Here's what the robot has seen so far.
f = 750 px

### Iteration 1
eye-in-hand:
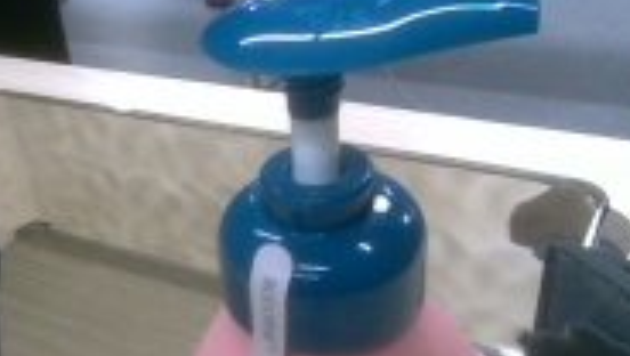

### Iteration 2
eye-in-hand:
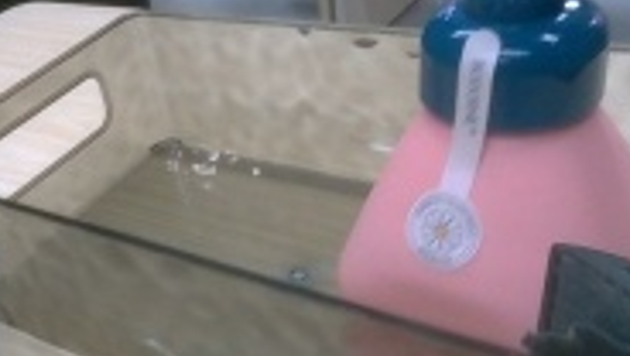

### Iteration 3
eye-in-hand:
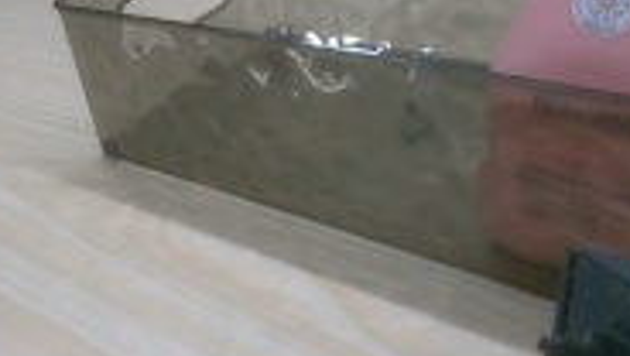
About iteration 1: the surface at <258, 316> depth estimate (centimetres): 13
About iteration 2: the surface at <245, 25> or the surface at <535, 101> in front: surface at <535, 101>
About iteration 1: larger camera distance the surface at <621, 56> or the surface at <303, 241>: surface at <621, 56>
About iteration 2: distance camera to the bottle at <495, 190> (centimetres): 17
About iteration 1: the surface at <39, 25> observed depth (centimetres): 134
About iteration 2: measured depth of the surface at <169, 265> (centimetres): 21
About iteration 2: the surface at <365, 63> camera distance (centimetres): 33
